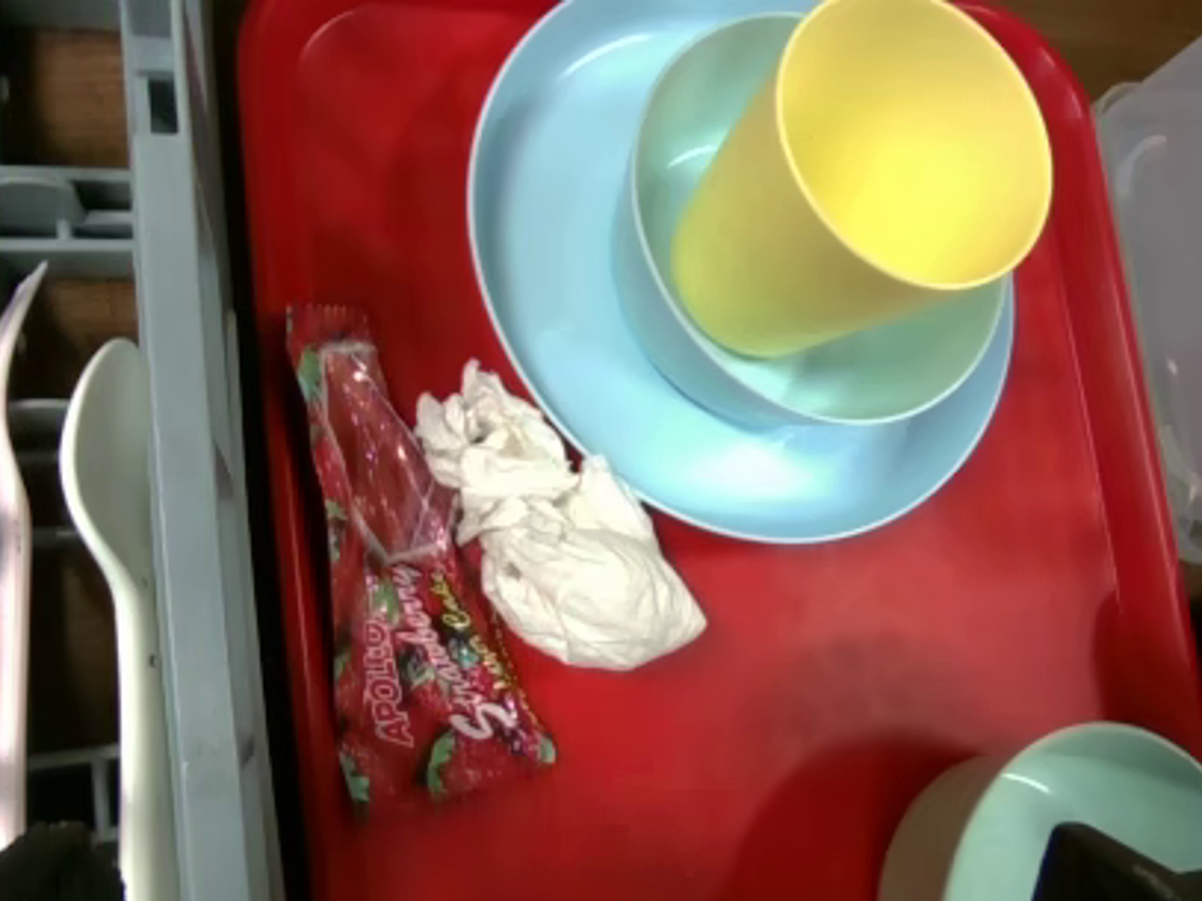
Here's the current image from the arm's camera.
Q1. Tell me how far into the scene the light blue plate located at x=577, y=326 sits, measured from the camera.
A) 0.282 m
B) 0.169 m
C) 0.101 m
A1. A)

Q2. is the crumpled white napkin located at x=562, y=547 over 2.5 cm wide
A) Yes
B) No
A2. A)

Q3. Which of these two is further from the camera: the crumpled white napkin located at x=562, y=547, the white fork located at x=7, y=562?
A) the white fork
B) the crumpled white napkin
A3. B)

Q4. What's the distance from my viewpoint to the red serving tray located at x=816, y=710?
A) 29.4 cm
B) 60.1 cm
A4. A)

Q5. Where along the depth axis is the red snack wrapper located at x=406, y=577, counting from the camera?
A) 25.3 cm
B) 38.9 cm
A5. A)

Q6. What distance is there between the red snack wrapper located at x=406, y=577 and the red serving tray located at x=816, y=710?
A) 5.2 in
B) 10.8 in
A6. A)

